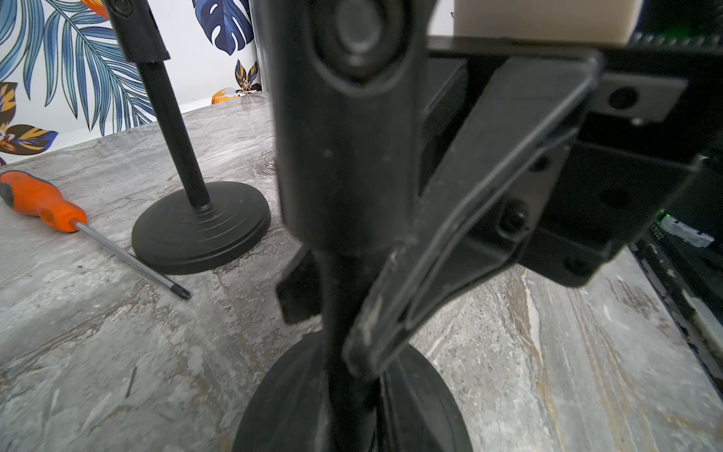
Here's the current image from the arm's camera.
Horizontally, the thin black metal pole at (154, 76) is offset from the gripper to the left.
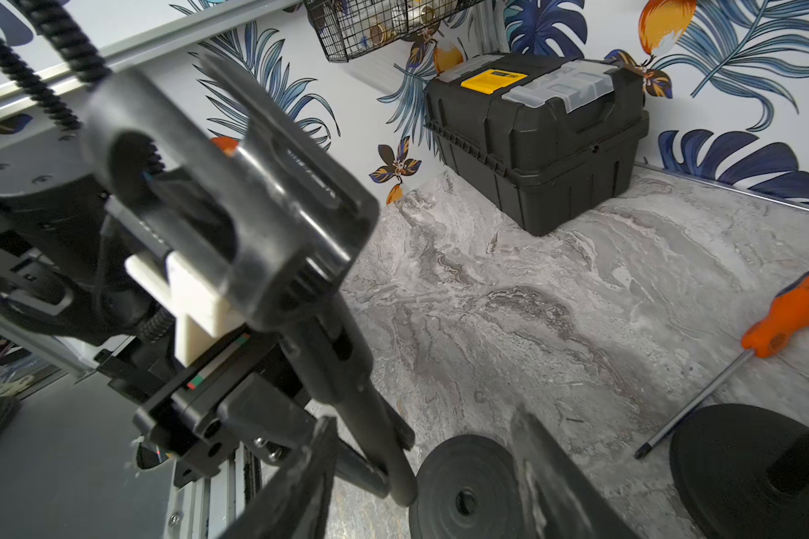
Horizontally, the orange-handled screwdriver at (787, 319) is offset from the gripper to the right.
